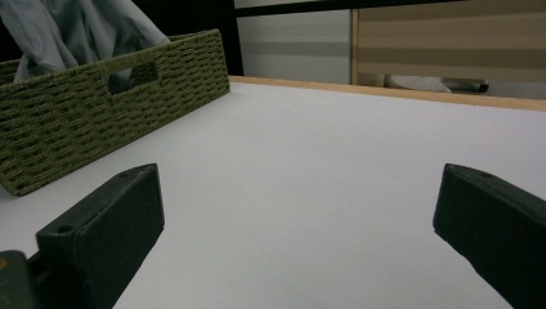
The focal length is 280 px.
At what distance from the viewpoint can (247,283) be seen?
196mm

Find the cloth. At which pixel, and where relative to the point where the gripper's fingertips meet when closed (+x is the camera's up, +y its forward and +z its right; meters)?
[71,25], offset (0.190, 0.282, -0.295)

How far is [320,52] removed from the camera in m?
1.588

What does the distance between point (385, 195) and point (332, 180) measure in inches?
2.03

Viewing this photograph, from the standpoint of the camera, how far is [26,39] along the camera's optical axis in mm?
342

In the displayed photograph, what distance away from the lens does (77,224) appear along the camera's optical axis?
0.061 metres

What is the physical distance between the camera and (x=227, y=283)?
0.198 meters

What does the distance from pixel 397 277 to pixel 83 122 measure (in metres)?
0.396

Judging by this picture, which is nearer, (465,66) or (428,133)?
(428,133)

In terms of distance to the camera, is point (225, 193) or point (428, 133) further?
point (428, 133)

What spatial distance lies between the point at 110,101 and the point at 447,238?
0.422 m

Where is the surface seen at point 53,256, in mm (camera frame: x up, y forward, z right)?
(-22, 58, -46)

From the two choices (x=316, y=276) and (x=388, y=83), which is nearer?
(x=316, y=276)

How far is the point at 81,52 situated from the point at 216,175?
0.950 feet

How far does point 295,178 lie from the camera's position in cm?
29.4

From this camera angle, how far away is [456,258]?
0.191 m

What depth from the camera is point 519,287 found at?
67 millimetres

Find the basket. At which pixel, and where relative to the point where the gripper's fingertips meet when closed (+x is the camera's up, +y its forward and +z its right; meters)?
[83,116], offset (0.056, 0.251, -0.256)

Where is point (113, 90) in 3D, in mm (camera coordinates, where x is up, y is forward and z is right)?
(96, 420, -239)
